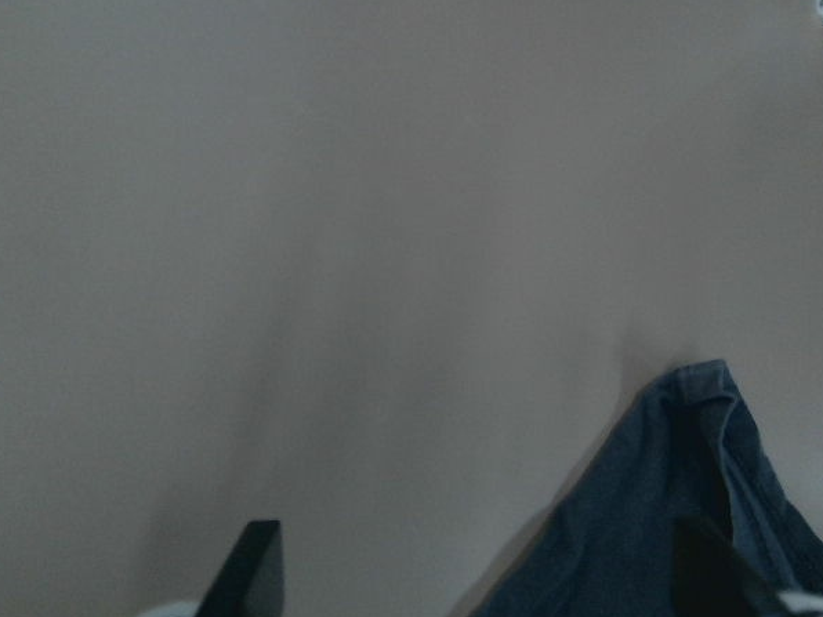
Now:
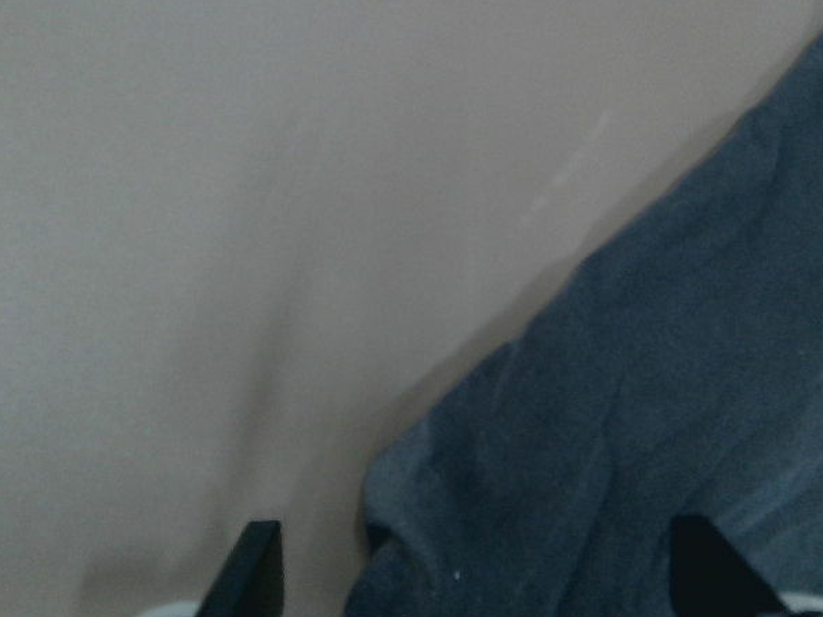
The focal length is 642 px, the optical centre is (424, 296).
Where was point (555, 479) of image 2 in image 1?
out of view
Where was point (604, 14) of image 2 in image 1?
[446, 394]
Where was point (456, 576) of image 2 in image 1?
out of view
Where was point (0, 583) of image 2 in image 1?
out of view
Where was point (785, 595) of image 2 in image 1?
out of view
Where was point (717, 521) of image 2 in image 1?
out of view
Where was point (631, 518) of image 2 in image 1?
out of view
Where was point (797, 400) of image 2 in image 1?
out of view
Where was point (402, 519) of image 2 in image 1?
out of view
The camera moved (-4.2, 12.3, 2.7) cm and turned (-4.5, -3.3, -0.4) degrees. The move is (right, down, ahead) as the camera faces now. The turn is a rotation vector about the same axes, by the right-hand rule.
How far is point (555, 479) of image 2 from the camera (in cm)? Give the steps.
Same point in image 1: out of view, so can't triangulate
Estimated depth ~ 18.0 cm
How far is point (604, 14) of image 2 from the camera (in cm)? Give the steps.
Same point in image 1: (446, 394)
Lens distortion: small
Without the rotation = (446, 394) rotated by (4.5, 3.3, 0.4) degrees = (482, 343)
Shift in y = 343 - 14 = 329 px
Pixels from centre = 343 - 296 = 47 px
Depth = (focal length * move down - pixels from centre * move ahead) / shift = (642 * 12.3 - 47 * 2.7) / 329 = (7896.6 - 126.9) / 329 = 7769.7 / 329 = 23.6 cm
